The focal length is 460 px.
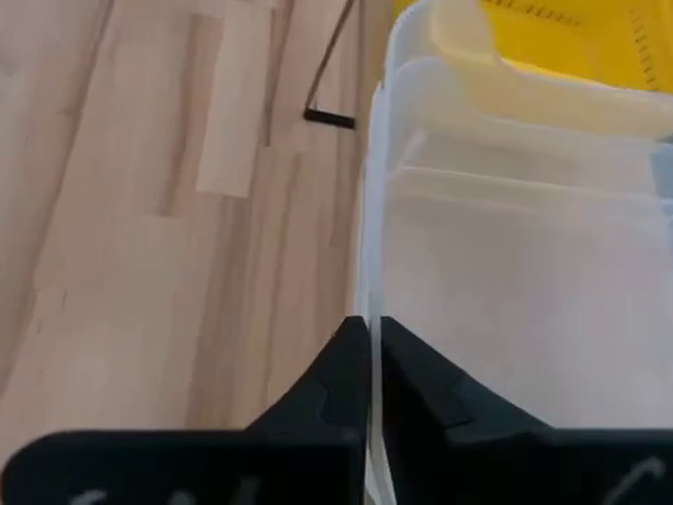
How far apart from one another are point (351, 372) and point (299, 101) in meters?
0.375

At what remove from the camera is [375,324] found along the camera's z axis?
100mm

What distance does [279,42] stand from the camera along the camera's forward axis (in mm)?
430

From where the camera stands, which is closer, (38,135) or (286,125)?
(38,135)

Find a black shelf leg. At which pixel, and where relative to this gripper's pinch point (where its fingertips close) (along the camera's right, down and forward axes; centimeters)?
(330, 117), offset (-1.5, -14.3, 30.8)

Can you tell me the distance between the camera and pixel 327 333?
35.2cm

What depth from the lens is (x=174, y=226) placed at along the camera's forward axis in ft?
1.130

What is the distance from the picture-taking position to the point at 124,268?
32.4cm

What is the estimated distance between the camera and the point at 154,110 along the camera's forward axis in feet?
1.215

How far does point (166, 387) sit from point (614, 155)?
0.299 metres

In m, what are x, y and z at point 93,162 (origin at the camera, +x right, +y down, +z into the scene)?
(-0.185, -0.069, 0.342)

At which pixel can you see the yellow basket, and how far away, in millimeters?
[560,42], 294 millimeters

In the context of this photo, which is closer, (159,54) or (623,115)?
(623,115)

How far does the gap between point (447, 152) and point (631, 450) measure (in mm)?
194

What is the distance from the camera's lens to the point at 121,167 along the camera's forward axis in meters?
0.348

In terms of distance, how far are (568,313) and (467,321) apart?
0.189ft

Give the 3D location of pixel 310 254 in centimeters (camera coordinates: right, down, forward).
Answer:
(-2.1, 0.2, 36.9)

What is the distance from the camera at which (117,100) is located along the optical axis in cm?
36.4

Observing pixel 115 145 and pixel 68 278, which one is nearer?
pixel 68 278
